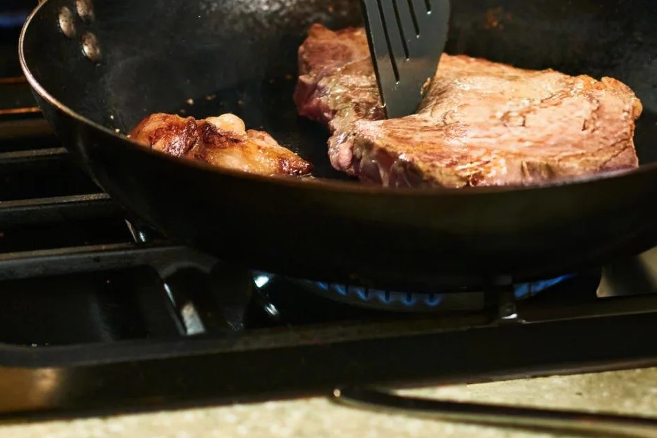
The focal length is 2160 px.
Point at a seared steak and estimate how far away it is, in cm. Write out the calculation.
Pixel: (465, 120)
Endpoints: (295, 100), (631, 139)
Size in the image = √((631 − 295)² + (139 − 100)²) = 338 px
True size ≈ 12.7 cm
Depth = focal length × true size ÷ size in the image = 2160 × 12.7 ÷ 338 = 81.2 cm
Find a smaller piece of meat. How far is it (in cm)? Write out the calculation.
Pixel: (219, 144)
Endpoints: (135, 126), (310, 165)
Size in the image = √((310 − 135)² + (165 − 126)²) = 179 px
True size ≈ 6.6 cm
Depth = focal length × true size ÷ size in the image = 2160 × 6.6 ÷ 179 = 79.6 cm
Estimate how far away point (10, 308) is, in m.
0.776
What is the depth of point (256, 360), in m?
0.700
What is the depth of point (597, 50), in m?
0.907
